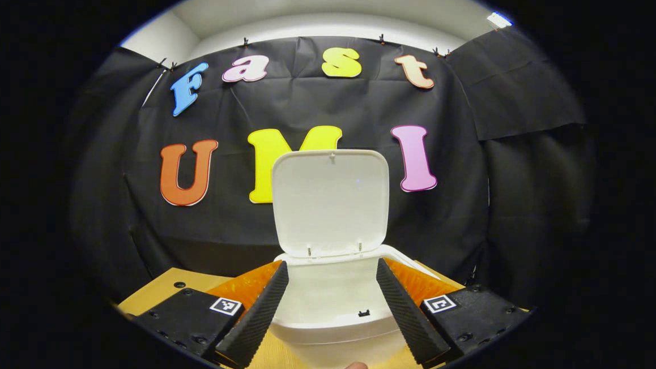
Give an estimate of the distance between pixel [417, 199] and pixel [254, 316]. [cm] 67.1 centimeters
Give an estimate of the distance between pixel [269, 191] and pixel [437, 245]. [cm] 67.3 centimeters
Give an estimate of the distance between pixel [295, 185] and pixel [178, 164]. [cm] 59.8 centimeters
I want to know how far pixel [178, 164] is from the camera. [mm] 522 millimeters
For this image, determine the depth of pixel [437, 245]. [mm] 587 millimeters
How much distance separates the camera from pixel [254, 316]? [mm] 62 millimeters
